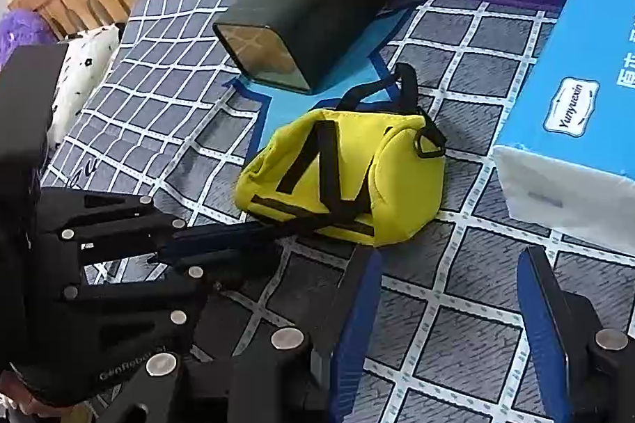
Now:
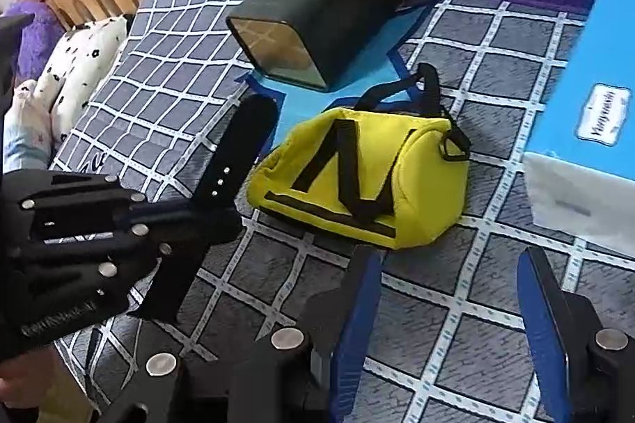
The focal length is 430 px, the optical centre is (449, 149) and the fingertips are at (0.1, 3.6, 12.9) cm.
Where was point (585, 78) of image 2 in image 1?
[555, 73]
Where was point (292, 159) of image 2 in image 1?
[276, 162]
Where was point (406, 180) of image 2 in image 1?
[383, 178]
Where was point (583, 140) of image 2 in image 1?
[551, 132]
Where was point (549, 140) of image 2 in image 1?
[518, 133]
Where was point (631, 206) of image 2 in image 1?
[608, 198]
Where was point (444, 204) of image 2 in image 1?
[420, 200]
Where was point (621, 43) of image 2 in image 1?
[591, 38]
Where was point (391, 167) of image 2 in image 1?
[369, 166]
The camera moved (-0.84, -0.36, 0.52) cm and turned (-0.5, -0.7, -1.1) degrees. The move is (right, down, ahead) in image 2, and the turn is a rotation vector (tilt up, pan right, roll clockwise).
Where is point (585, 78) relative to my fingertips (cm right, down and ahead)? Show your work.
Same point in image 1: (555, 73)
Lens distortion: too large to triangulate
Estimated depth: about 16.5 cm
Right of the camera: about 5.5 cm
Down from the camera: about -2.8 cm
Offset = (right, down, depth) - fingertips = (5.5, -2.8, 16.5) - (0.1, 3.6, 12.9) = (5.4, -6.4, 3.6) cm
Between the fingers? no
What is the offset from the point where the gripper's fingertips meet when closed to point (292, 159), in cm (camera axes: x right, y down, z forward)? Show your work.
Same point in image 1: (276, 162)
Lens distortion: too large to triangulate
Estimated depth: about 21.9 cm
Right of the camera: about -8.4 cm
Down from the camera: about 0.5 cm
Offset = (right, down, depth) - fingertips = (-8.4, 0.5, 21.9) - (0.1, 3.6, 12.9) = (-8.5, -3.1, 9.0) cm
Between the fingers? no
